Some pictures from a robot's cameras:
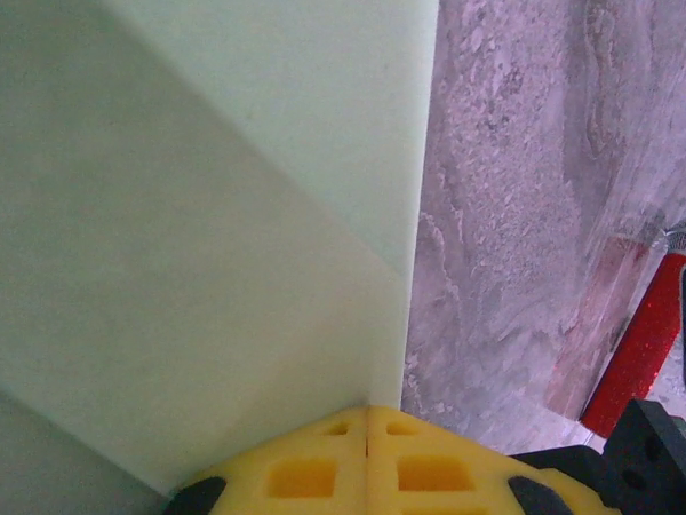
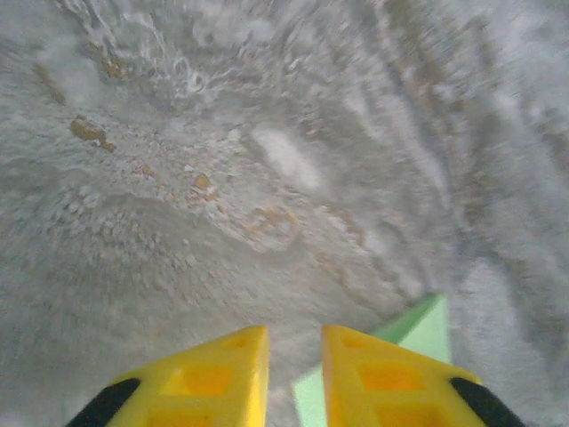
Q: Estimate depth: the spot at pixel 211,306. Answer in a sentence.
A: Along the camera's viewing axis, the spot at pixel 211,306 is 118 mm out.
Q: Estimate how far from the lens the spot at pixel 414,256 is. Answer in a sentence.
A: From the lens, the spot at pixel 414,256 is about 171 mm away.
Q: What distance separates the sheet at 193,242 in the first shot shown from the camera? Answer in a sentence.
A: Measured from the camera, the sheet at 193,242 in the first shot shown is 52 mm away.
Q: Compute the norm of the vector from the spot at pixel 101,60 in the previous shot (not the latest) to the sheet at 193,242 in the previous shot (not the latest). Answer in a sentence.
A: Measured point to point, the spot at pixel 101,60 in the previous shot (not the latest) and the sheet at 193,242 in the previous shot (not the latest) are 20 mm apart.
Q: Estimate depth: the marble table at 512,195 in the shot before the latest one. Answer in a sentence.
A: The marble table at 512,195 in the shot before the latest one sits 116 mm from the camera.
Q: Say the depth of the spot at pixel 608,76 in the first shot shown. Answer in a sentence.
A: The depth of the spot at pixel 608,76 in the first shot shown is 141 mm.
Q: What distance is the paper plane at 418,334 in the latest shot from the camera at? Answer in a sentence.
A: The distance between the lens and the paper plane at 418,334 in the latest shot is 175 mm.
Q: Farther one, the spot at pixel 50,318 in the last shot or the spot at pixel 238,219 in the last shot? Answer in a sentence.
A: Of the spot at pixel 50,318 in the last shot and the spot at pixel 238,219 in the last shot, the more remote from the camera is the spot at pixel 238,219 in the last shot.
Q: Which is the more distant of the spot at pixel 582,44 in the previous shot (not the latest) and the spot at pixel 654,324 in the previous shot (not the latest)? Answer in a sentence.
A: Measured from the camera, the farther of the spot at pixel 582,44 in the previous shot (not the latest) and the spot at pixel 654,324 in the previous shot (not the latest) is the spot at pixel 654,324 in the previous shot (not the latest).
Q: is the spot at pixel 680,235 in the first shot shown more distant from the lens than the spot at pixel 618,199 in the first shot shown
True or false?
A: True
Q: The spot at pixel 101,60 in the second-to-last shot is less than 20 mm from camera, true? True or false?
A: False
